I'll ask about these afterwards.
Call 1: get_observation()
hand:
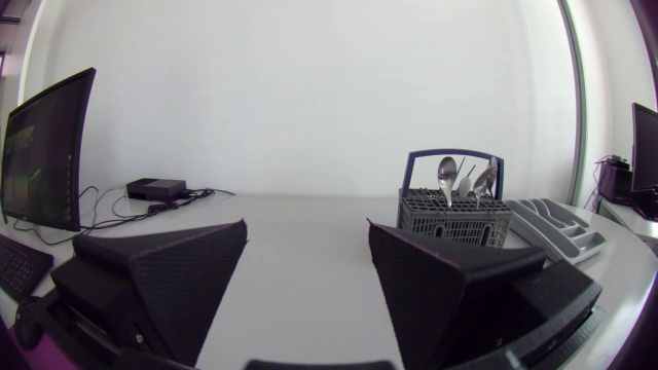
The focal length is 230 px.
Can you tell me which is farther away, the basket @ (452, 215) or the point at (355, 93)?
point at (355, 93)
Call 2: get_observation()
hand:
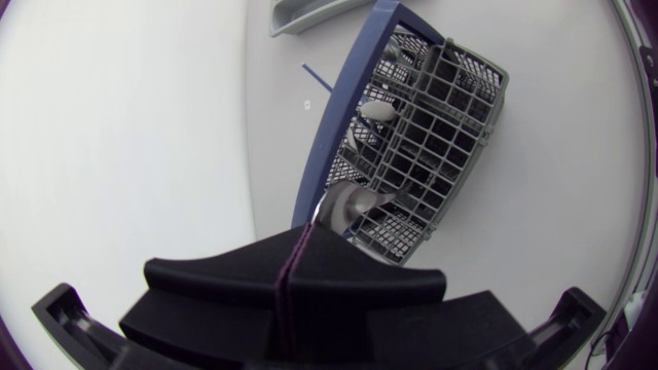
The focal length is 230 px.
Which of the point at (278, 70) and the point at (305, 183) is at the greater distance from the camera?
point at (278, 70)
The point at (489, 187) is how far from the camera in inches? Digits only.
9.6
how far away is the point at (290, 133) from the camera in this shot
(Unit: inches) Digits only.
20.2
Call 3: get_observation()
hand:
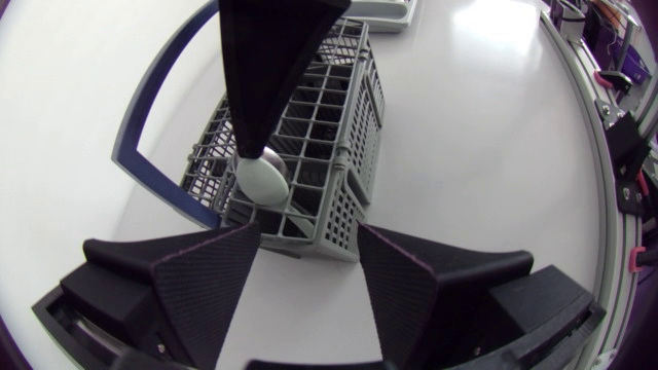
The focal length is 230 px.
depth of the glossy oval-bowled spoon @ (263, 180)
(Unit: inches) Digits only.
5.0
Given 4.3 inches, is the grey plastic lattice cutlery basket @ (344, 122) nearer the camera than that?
No
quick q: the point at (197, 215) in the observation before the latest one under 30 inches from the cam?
Yes
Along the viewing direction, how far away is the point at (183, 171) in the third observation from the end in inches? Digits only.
32.3
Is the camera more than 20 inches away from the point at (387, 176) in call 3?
No
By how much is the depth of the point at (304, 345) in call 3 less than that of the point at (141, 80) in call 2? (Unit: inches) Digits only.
9.8
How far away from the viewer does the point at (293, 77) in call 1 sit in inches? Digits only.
29.5
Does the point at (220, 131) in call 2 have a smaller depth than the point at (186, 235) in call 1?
No
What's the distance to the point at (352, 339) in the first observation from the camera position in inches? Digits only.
9.1
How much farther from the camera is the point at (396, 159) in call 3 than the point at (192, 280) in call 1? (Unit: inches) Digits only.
7.7
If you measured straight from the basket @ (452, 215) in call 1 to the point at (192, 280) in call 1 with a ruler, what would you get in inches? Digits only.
15.0
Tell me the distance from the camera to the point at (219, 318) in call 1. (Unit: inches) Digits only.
9.9
